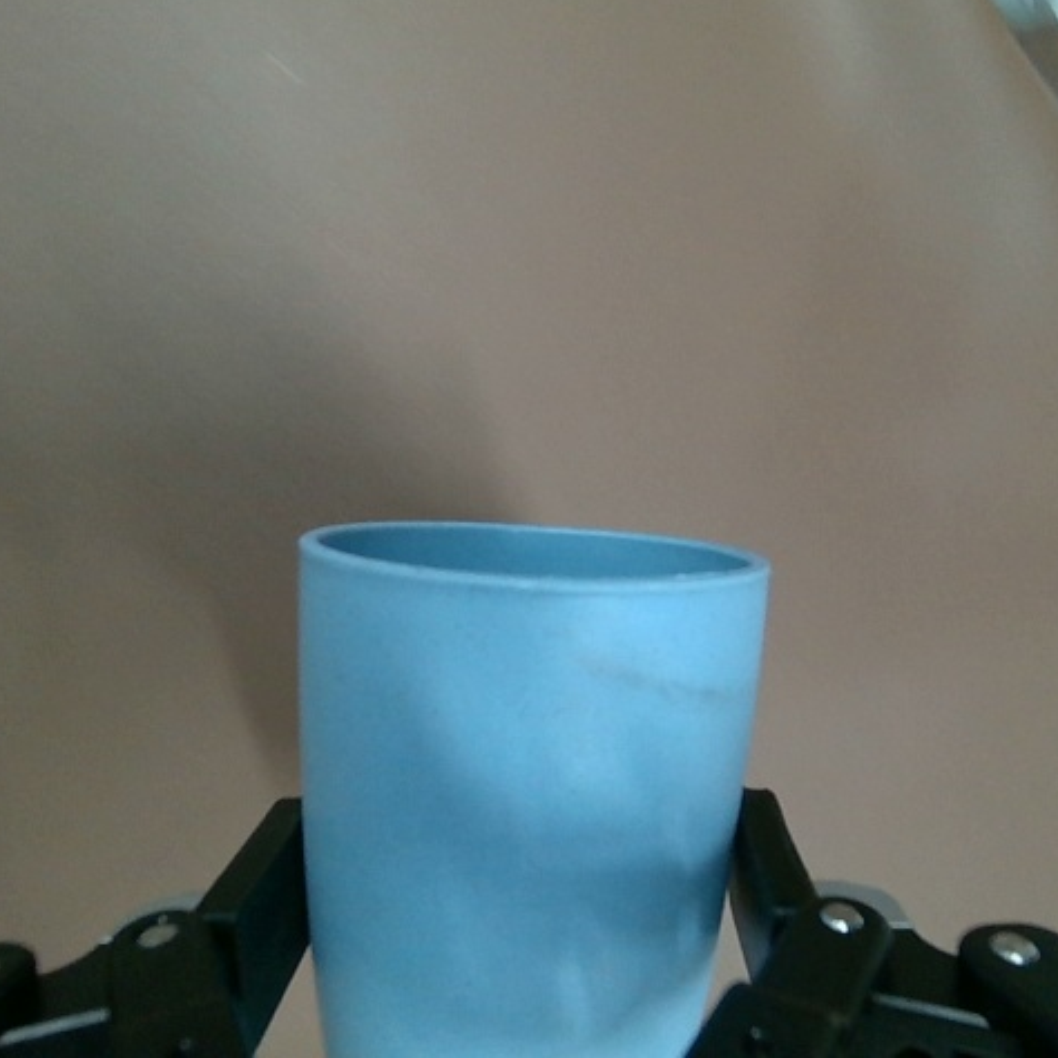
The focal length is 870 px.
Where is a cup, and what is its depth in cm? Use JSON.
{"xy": [530, 695], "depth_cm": 11.3}
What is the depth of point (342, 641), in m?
0.12
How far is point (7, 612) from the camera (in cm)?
24.0
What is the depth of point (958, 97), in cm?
32.1
